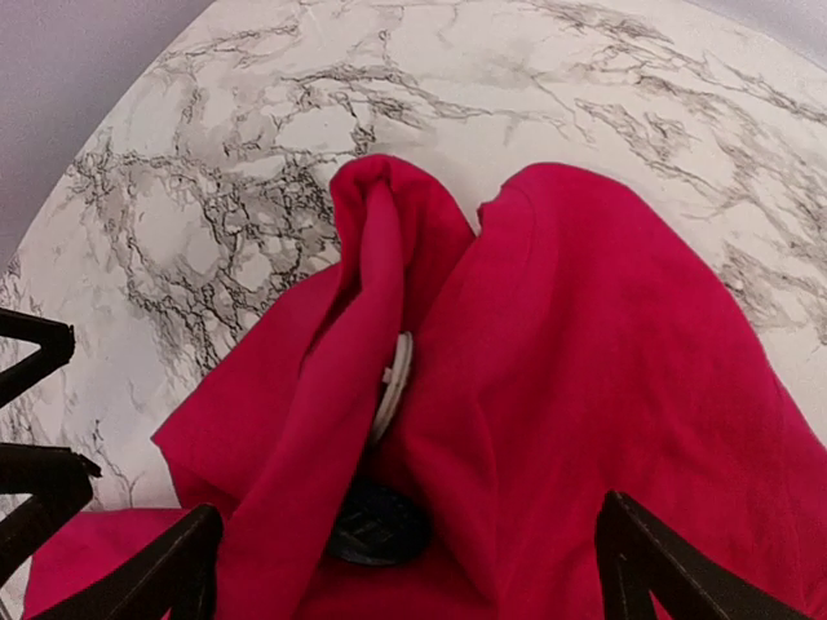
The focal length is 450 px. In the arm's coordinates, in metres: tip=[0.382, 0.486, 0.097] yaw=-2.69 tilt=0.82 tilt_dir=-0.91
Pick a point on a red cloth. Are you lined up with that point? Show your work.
Red cloth: pixel (589, 362)
Going straight down, the gripper lands at: (434, 513)
Offset right in the image ≈ 0.058 m
Offset up in the image ≈ 0.050 m
Image right, in the arm's axes = (cos(yaw), sin(yaw)) = (cos(-2.69), sin(-2.69)) = (-0.900, -0.436)
Image up, in the arm's axes = (-sin(yaw), cos(yaw)) = (0.436, -0.900)
Move = offset right × image right + offset up × image up = 0.058 × (-0.900, -0.436) + 0.050 × (0.436, -0.900) = (-0.030, -0.070) m
Goal = tip + move = (0.382, 0.486) + (-0.030, -0.070) = (0.352, 0.416) m
Distance to move = √((-0.030)² + (-0.070)²) = 0.076 m
Lined up (within 0.02 m)? 0.076 ≥ 0.02, so no
